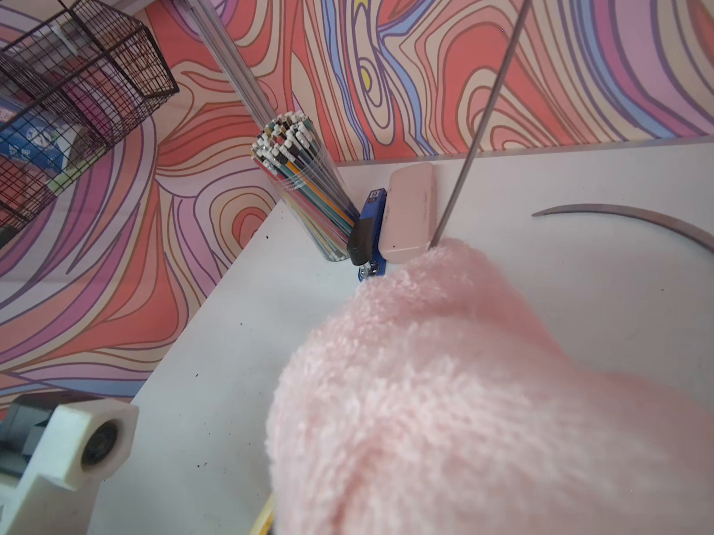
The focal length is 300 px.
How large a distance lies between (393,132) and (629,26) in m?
0.320

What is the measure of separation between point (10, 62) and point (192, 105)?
0.781 ft

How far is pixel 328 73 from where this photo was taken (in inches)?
20.91

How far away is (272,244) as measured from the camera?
22.49 inches

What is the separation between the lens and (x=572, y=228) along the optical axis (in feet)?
1.100

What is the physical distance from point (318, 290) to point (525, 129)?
0.373m

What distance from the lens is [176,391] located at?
1.478ft

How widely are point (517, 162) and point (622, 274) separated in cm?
20.0

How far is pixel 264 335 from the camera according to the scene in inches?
17.30

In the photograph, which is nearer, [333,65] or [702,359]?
[702,359]

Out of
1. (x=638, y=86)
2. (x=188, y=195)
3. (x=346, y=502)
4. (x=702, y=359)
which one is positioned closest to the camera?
(x=346, y=502)

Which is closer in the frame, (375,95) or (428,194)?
(428,194)

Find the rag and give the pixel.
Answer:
[469, 394]

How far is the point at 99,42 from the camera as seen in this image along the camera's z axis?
42.5 centimetres

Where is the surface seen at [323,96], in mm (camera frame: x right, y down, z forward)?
(-66, -306, 573)

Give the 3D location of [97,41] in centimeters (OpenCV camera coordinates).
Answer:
(-37.4, -30.4, 41.9)

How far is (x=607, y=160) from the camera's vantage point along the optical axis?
0.367 metres

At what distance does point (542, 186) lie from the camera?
0.385 m
